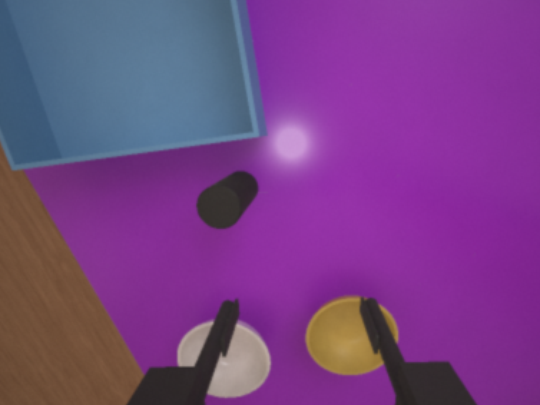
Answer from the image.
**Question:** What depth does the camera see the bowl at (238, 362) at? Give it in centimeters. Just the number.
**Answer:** 29.8

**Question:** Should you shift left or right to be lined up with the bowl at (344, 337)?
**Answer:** right

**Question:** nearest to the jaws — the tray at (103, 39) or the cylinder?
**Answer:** cylinder

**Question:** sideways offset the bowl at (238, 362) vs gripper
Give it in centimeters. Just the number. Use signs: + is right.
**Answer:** -6.6

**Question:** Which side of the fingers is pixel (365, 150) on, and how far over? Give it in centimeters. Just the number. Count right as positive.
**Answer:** 6.0

